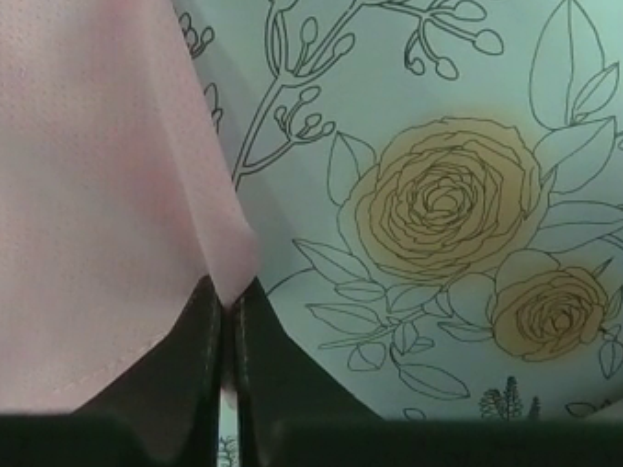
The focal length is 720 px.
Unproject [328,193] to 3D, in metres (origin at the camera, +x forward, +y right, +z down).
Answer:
(0.142, 0.003, -0.008)

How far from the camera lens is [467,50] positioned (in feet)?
0.43

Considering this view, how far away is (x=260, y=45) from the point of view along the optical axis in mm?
123

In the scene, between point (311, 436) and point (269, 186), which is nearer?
point (311, 436)

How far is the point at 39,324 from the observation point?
0.15m

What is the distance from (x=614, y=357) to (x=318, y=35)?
0.11m

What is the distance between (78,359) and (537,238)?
0.10 metres

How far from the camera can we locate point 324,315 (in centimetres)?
16.0

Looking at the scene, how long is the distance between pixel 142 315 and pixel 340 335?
44 millimetres

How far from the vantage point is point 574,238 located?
0.16m

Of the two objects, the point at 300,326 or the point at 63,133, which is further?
the point at 300,326

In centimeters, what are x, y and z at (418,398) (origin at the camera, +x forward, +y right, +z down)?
(17.8, 2.5, 3.9)

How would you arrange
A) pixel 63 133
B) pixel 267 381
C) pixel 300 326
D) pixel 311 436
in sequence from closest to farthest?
pixel 311 436 < pixel 267 381 < pixel 63 133 < pixel 300 326

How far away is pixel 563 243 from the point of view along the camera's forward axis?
0.16 m

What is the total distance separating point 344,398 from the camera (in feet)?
0.28

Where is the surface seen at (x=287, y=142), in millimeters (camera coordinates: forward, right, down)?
(135, -5, -17)

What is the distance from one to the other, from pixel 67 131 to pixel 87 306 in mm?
40

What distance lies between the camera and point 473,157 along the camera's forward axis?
0.467 ft

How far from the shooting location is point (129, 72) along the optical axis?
123mm

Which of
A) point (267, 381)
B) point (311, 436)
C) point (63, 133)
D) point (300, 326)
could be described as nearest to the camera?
point (311, 436)

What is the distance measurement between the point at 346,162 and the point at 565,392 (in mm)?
87

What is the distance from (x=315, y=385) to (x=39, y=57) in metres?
0.07

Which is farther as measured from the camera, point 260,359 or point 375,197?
point 375,197
